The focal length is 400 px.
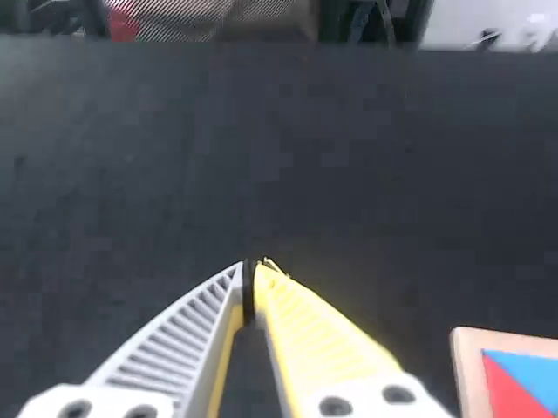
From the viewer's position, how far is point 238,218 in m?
0.26

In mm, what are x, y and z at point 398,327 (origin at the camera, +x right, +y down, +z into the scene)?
(68, 65, 209)

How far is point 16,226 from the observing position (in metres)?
0.26

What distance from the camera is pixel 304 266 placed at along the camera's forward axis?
23.5cm

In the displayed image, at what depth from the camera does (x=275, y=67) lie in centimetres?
38.7

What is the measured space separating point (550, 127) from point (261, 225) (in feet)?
0.82

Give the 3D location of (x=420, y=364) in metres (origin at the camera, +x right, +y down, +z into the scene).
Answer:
(0.074, 0.079, 0.197)

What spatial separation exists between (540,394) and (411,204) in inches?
4.96

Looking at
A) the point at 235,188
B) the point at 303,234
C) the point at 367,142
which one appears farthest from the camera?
the point at 367,142

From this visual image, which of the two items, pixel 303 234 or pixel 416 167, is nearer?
pixel 303 234

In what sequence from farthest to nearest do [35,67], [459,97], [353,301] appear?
[35,67] > [459,97] > [353,301]

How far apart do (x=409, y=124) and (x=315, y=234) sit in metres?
0.14

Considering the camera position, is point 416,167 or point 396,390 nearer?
point 396,390

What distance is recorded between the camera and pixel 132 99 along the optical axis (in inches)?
13.90

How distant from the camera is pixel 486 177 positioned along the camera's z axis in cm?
28.2

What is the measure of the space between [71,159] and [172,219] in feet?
0.34

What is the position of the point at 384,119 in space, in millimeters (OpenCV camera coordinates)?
(95, -70, 329)

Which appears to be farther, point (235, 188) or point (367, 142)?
point (367, 142)

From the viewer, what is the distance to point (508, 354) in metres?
0.19

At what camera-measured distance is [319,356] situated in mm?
85

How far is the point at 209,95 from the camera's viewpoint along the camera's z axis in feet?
1.17

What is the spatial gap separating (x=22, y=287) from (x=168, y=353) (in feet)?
0.62

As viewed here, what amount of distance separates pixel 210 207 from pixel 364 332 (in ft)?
0.41
